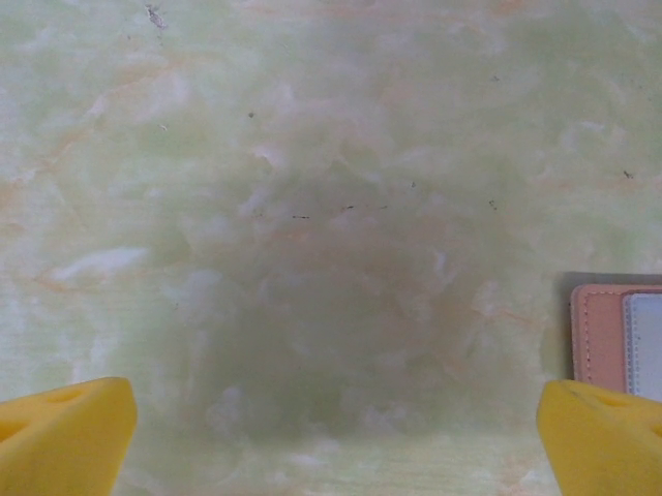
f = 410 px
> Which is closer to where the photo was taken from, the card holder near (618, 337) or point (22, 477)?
point (22, 477)
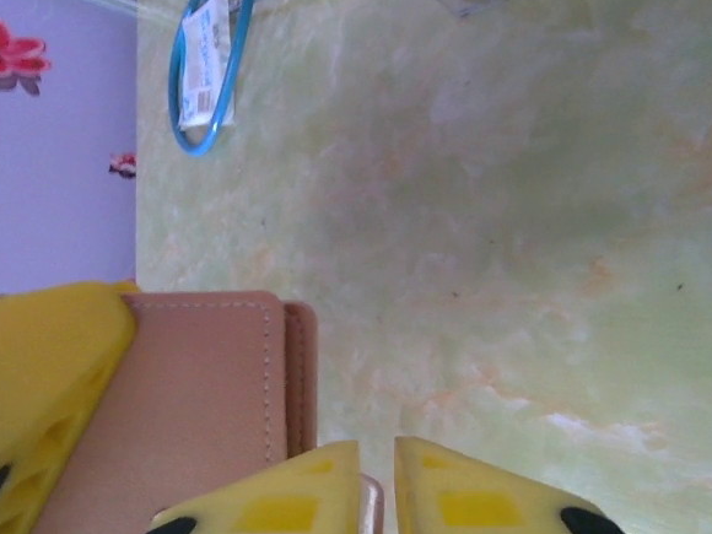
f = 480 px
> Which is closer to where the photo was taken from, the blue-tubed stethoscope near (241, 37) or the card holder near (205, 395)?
card holder
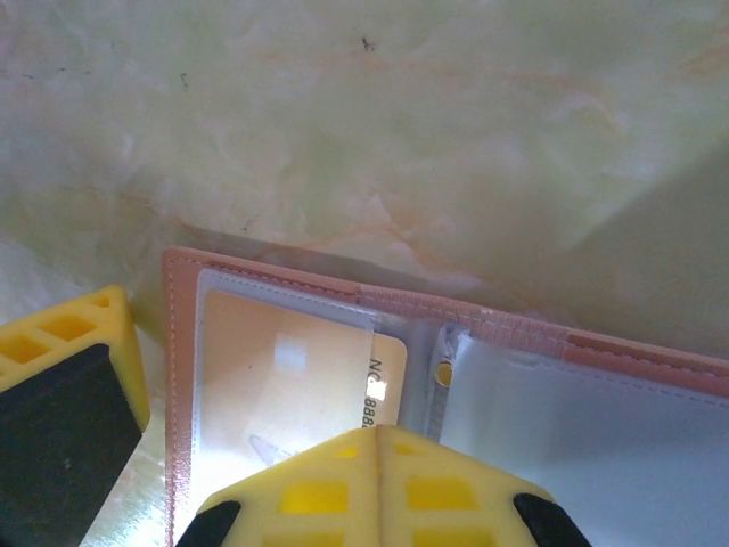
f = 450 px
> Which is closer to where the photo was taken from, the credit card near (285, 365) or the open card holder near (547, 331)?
open card holder
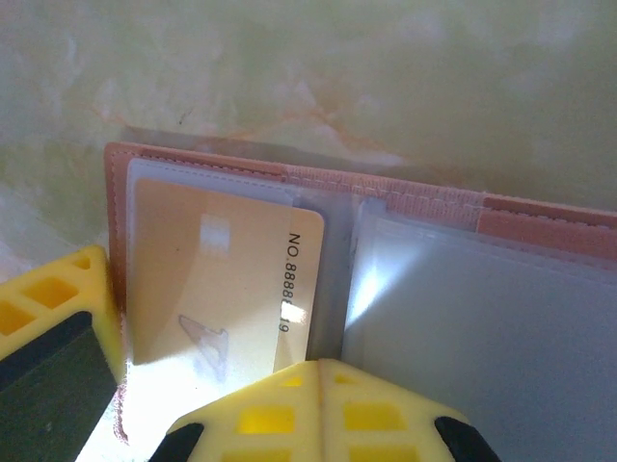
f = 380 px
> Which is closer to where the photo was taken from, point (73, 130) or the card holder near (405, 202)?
card holder near (405, 202)
